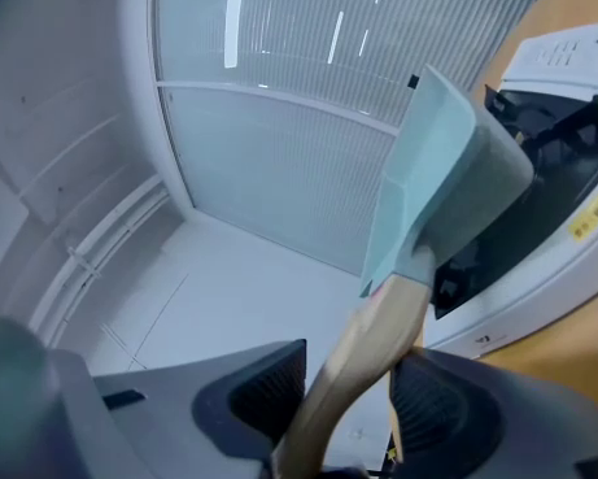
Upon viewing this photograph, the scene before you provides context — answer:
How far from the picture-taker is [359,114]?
26.87 inches

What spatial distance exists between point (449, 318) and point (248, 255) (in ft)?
5.407

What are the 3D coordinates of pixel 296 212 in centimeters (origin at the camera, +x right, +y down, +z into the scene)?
(-1.9, -17.5, 126.7)

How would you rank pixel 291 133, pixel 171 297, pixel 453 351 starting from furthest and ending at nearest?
1. pixel 171 297
2. pixel 291 133
3. pixel 453 351

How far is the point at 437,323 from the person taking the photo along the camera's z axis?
0.145 meters

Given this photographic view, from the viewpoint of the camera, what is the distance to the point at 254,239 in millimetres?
1741

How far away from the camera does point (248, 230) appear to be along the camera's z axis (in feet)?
5.479

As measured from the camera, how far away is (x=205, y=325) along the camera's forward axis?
1425 mm

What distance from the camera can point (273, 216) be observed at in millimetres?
1397

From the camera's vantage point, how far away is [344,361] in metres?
0.076

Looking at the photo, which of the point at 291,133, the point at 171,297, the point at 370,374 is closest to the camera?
the point at 370,374

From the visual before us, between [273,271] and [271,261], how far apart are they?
0.297 ft

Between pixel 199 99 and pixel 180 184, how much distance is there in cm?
82.7

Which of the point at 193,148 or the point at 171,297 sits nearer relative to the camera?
the point at 193,148

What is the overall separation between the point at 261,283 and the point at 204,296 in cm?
48.9

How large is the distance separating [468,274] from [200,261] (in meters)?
1.901

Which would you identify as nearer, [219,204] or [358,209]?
[358,209]

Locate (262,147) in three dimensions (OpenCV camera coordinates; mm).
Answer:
(-207, -488, 1017)

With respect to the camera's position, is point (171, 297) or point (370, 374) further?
point (171, 297)

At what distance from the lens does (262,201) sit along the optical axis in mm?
1335

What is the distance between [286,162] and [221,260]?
1065 mm

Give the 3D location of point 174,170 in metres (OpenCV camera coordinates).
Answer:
(-1.025, -0.545, 1.491)

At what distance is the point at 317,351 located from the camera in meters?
1.255
